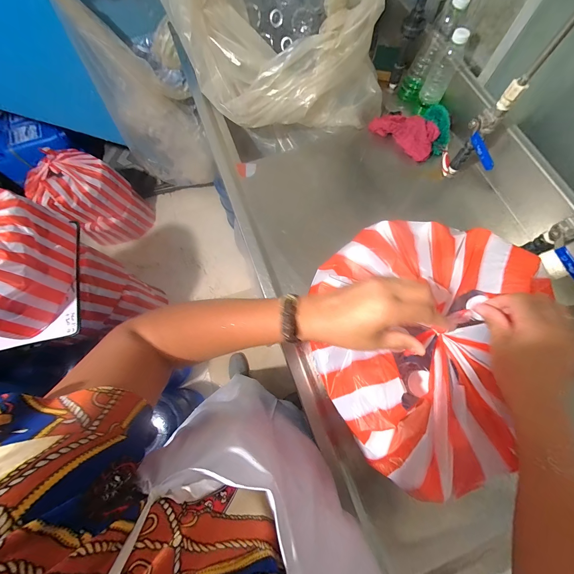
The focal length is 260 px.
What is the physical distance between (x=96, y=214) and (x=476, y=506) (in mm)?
1680

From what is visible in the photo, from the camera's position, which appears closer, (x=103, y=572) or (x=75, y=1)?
(x=103, y=572)

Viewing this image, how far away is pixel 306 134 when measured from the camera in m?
0.730

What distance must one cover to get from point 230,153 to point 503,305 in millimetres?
659

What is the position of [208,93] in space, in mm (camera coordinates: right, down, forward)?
(-214, -527, 724)

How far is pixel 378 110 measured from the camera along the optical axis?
70.9 centimetres

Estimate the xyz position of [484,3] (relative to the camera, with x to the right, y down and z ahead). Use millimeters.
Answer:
(478, -687, 643)

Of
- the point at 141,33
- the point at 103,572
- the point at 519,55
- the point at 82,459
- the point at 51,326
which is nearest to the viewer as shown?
the point at 103,572

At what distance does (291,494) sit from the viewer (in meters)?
0.258

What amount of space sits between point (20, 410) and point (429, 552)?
0.574 m

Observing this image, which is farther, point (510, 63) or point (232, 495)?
point (510, 63)

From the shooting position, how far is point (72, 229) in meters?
0.854

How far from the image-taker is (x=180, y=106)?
111.2 cm

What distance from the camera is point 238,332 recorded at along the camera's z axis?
11.78 inches

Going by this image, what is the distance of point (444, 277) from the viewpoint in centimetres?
34.2

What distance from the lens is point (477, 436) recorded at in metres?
0.282

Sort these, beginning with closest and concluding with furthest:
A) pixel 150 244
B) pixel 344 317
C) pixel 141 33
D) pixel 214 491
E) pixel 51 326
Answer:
pixel 214 491 → pixel 344 317 → pixel 51 326 → pixel 141 33 → pixel 150 244

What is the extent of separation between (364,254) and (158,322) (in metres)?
0.267

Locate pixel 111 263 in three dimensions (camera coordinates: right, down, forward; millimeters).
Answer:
(-663, -87, 1000)

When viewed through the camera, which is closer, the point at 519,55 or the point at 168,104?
the point at 519,55

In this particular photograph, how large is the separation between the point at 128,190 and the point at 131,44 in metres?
0.639

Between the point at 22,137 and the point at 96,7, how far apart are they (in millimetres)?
1004

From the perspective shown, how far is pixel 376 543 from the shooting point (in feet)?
1.406
